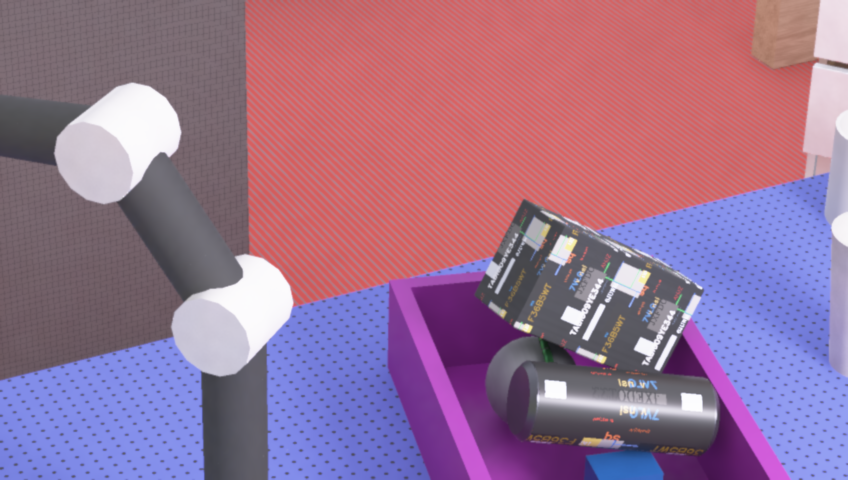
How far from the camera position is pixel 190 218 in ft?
4.35

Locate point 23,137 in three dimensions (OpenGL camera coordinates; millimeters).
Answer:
(-247, 63, -1391)

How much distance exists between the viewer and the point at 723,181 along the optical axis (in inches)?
145.99

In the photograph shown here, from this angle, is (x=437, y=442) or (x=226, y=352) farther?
(x=437, y=442)

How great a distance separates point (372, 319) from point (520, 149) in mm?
2084

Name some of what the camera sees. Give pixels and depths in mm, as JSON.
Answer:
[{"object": "box", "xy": [587, 291], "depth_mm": 1518}]

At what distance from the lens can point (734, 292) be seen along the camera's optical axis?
1.77 m

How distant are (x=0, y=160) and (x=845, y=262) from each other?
1.60 metres

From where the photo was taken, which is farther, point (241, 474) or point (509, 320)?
point (509, 320)

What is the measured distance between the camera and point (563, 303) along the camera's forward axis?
1.51 m

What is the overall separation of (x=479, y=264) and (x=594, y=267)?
11.69 inches

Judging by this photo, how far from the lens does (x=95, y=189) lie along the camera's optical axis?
131.5cm

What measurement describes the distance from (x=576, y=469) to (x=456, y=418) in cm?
12.1

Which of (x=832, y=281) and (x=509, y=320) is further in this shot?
(x=832, y=281)

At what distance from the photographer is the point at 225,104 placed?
3.10 metres

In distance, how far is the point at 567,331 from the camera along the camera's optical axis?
1.52 m

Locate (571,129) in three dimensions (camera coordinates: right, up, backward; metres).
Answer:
(0.253, 0.189, -3.859)

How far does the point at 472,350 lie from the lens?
65.49 inches
